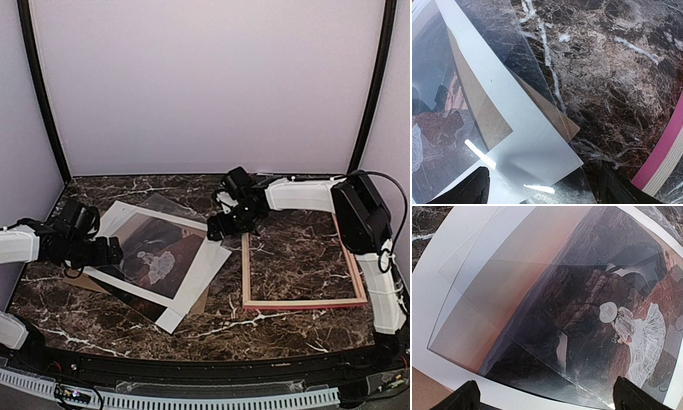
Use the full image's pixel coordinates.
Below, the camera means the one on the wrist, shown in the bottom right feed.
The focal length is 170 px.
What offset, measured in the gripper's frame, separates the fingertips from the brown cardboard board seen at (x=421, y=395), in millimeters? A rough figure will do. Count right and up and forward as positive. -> -126, -46, +7
